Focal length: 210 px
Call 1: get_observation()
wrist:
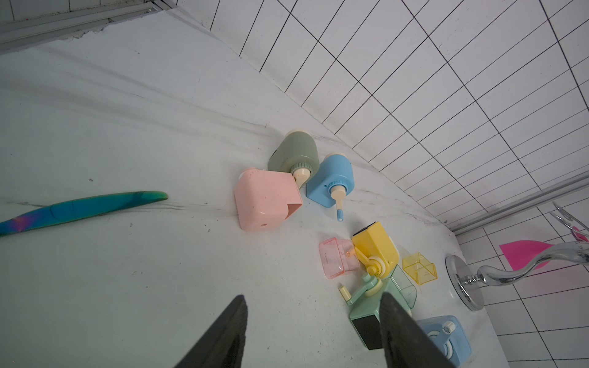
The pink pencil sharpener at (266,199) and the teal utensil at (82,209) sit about 0.16 m from each other.
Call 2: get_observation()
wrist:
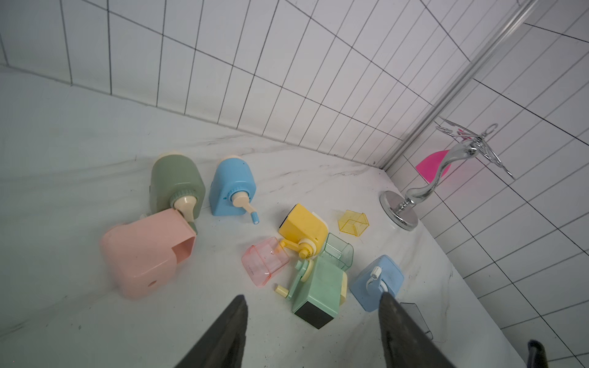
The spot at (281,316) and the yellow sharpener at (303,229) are 0.13 m apart.
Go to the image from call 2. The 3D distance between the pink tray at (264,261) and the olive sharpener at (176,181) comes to 0.16 m.
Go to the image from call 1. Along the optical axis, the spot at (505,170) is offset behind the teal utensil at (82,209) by 0.48 m.
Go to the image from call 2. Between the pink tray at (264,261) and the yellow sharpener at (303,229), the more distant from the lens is the yellow sharpener.
